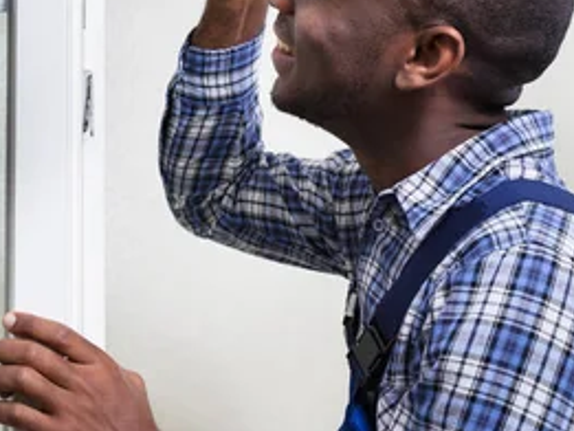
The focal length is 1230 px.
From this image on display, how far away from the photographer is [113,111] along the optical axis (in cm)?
141

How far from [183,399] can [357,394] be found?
0.51 meters

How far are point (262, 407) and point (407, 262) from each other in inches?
22.7

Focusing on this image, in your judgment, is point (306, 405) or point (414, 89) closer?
point (414, 89)

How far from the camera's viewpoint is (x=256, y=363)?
1.44m

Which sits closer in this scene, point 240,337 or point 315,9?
point 315,9

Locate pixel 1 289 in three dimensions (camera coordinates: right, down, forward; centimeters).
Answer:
(-20, 5, 88)

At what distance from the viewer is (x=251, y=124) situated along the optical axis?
3.67 ft

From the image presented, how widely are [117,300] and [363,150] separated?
51cm

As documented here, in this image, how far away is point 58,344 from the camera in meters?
0.84

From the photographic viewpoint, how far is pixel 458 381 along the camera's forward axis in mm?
784

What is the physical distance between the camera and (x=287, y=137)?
1.44m

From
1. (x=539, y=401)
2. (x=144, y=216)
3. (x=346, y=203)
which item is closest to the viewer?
(x=539, y=401)

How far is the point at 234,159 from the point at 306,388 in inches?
16.2

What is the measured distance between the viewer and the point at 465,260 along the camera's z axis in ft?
2.74

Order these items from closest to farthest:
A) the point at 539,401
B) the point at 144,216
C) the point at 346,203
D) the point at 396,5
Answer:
1. the point at 539,401
2. the point at 396,5
3. the point at 346,203
4. the point at 144,216

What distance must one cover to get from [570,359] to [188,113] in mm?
452

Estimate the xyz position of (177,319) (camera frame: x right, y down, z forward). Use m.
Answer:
(-0.13, 0.12, 1.42)

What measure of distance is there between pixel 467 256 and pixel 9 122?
327 millimetres

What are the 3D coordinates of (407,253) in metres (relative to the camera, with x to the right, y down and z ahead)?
(0.09, 0.03, 0.93)

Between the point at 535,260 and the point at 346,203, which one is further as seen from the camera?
the point at 346,203

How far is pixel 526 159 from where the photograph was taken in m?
0.92

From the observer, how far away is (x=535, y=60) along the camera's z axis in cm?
95
